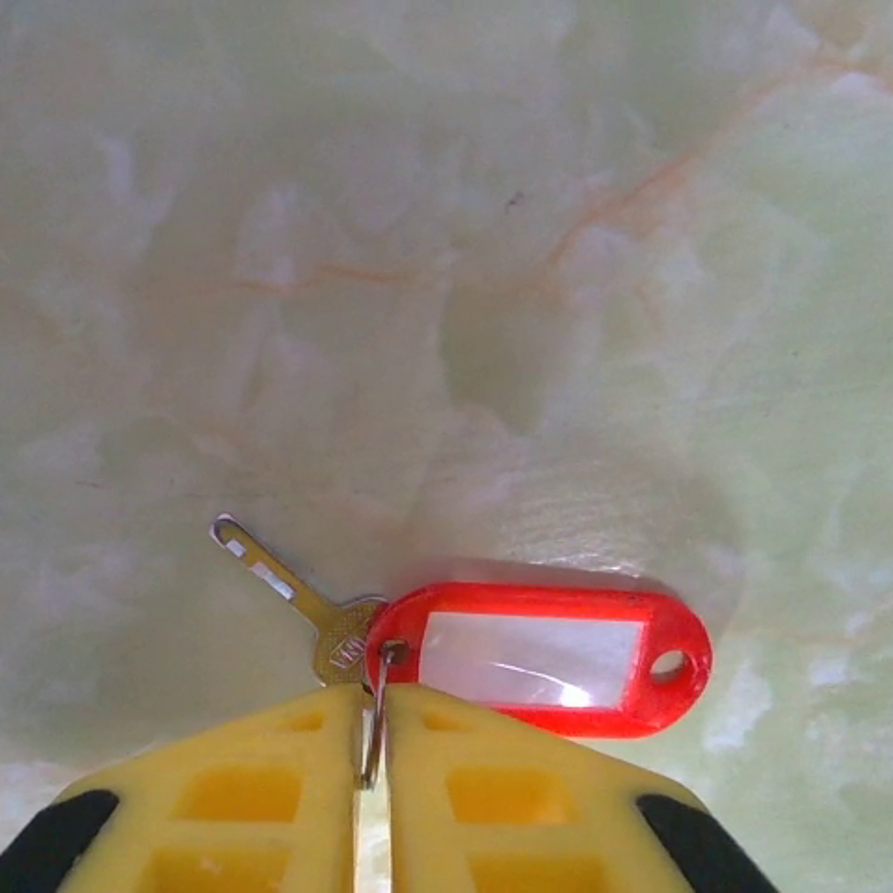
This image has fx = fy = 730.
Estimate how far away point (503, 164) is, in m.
0.089
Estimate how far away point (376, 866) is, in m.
0.111
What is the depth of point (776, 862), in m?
0.113
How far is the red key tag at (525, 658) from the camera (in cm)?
10.4
